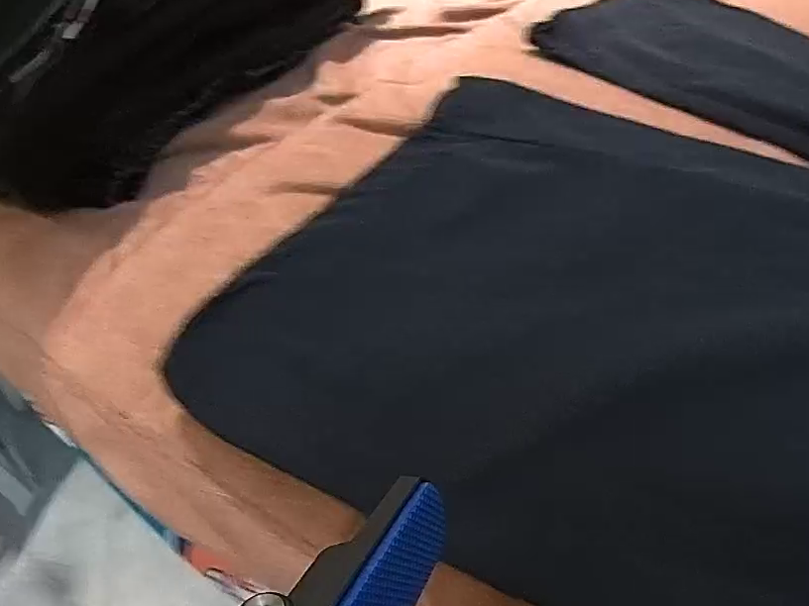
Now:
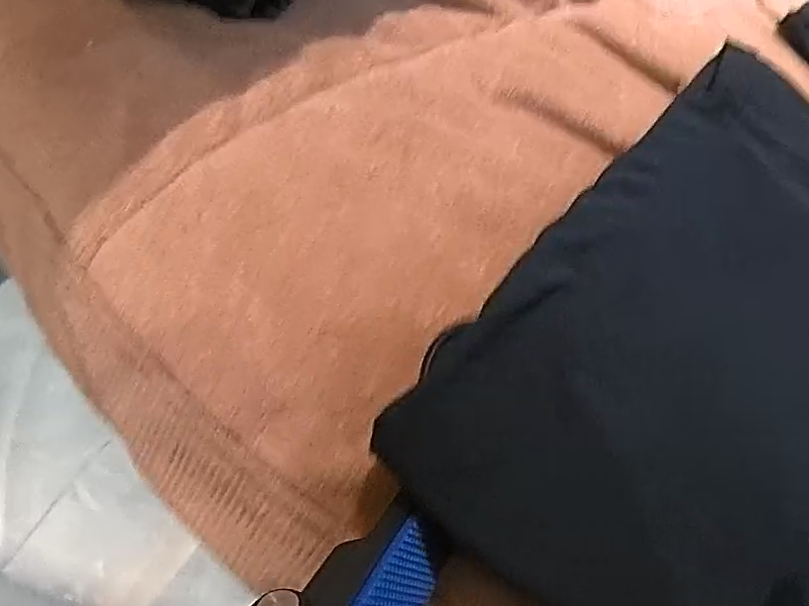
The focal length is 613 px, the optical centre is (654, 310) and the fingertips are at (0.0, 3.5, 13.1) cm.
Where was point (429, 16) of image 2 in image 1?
[226, 158]
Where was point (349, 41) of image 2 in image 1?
[176, 193]
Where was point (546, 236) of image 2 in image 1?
[279, 256]
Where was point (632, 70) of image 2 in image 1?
[377, 134]
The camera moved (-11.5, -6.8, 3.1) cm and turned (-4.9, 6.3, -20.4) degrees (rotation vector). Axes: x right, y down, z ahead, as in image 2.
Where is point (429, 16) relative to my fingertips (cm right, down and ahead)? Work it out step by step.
In image 1: (226, 158)
Lens distortion: too large to triangulate
Depth ~ 16.9 cm
Right of the camera ~ -7.1 cm
Down from the camera ~ -9.4 cm
From the fingertips = (right, down, depth) - fingertips = (-7.1, -9.4, 16.9) - (0.0, 3.5, 13.1) = (-7.1, -12.9, 3.8) cm
Between the fingers? no
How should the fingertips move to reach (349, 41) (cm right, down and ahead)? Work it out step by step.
In image 1: (176, 193)
Lens distortion: too large to triangulate
Depth ~ 14.8 cm
Right of the camera ~ -8.8 cm
Down from the camera ~ -7.8 cm
From the fingertips = (right, down, depth) - fingertips = (-8.8, -7.8, 14.8) - (0.0, 3.5, 13.1) = (-8.8, -11.3, 1.7) cm
Between the fingers? no
